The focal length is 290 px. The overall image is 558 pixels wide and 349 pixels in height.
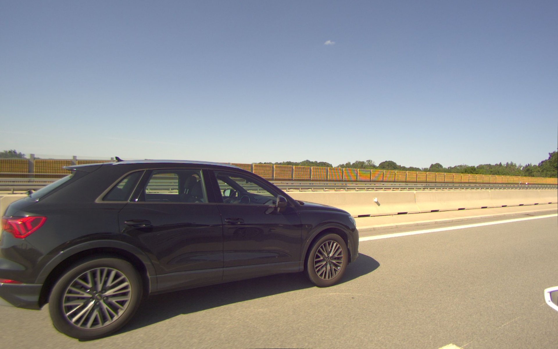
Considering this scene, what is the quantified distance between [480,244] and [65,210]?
25.5 feet

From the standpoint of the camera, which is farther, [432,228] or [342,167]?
[342,167]

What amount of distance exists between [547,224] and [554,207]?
770 cm

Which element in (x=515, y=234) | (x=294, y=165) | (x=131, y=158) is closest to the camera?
(x=515, y=234)

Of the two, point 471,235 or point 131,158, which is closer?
point 471,235

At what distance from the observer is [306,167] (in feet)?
86.9

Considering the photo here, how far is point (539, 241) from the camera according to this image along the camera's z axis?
7056 millimetres

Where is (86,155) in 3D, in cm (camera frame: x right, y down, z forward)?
(-1227, -127, 1806)

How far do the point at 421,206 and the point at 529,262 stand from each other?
6.21m

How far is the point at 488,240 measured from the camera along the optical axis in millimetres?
6948

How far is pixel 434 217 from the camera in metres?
10.0

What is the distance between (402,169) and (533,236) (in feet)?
89.3

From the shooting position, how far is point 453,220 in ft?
33.2

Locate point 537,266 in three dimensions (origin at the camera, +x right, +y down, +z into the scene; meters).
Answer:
(4.43, 1.50, 4.95)

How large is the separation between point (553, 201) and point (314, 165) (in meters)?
16.7

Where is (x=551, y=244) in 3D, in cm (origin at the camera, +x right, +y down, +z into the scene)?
(631, 152, 669)

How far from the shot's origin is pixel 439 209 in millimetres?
11678

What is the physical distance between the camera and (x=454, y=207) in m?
12.6

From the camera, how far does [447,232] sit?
7.92 meters

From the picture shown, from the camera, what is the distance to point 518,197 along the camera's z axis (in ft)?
52.9

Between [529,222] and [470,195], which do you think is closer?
[529,222]

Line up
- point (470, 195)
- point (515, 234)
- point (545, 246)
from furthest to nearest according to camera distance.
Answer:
point (470, 195) → point (515, 234) → point (545, 246)

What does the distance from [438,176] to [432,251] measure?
3650cm
